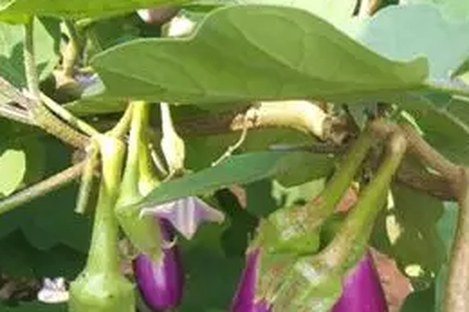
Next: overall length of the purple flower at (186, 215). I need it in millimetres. 30 millimetres
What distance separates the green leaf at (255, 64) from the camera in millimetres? 497 millimetres
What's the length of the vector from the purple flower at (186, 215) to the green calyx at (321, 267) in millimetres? 101 millimetres
